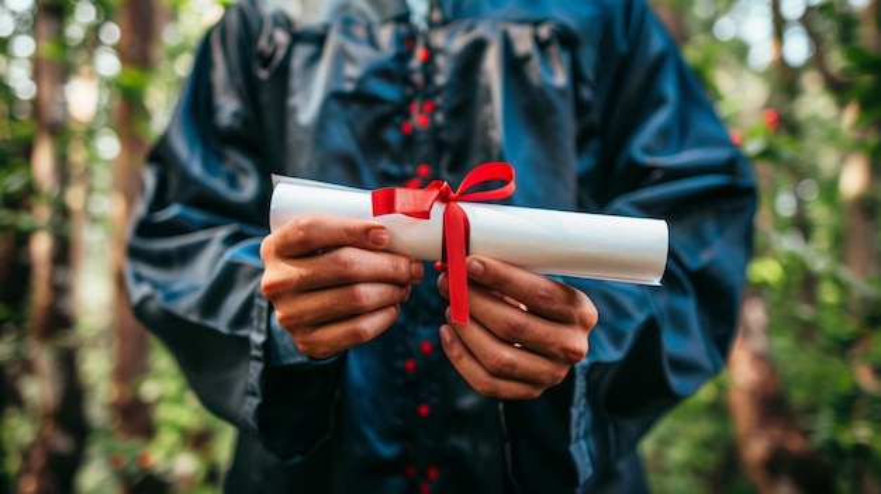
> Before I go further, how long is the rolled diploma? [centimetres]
Estimated 27.3 cm.
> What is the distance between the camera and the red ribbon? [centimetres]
45.4 cm from the camera.
